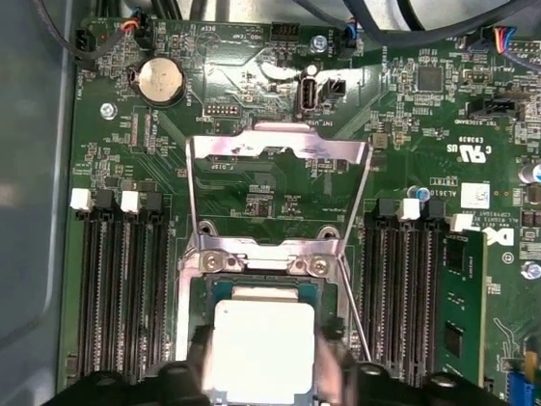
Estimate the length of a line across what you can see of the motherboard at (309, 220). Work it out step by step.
Physical size ≈ 13.3 cm
Opposite edges: (307, 325), (314, 26)
Size in the image = √((314 − 307)² + (325 − 26)²) = 299 px
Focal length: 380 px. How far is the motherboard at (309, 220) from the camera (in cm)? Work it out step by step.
Distance from the camera = focal length × physical size ÷ size in the image = 380 × 13.3 ÷ 299 = 16.9 cm
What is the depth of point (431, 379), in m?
0.108
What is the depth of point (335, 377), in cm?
12.3
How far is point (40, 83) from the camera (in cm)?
15.2
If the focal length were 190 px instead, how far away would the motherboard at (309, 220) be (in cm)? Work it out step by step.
Distance from the camera = focal length × physical size ÷ size in the image = 190 × 13.3 ÷ 299 = 8.5 cm
